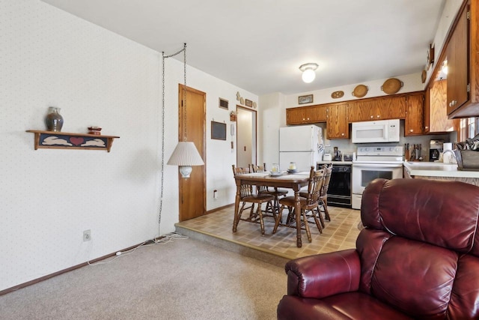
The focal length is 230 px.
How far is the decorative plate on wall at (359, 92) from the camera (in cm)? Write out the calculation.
Endpoints: (352, 91), (368, 91)
True size: about 31.9 cm
Apparent size = 368 - 352 = 16 px
Distance = focal length * true size / apparent size = 230 * 31.9 / 16 = 458.6 cm
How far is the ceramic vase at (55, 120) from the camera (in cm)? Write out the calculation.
Endpoints: (53, 106), (53, 131)
True size: about 24.4 cm
Apparent size = 131 - 106 = 25 px
Distance = focal length * true size / apparent size = 230 * 24.4 / 25 = 224.5 cm
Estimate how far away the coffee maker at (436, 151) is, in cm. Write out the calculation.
Endpoints: (436, 139), (435, 160)
True size: about 38.0 cm
Apparent size = sqrt((436 - 435)^2 + (160 - 139)^2) = 21 px
Distance = focal length * true size / apparent size = 230 * 38.0 / 21 = 416.2 cm
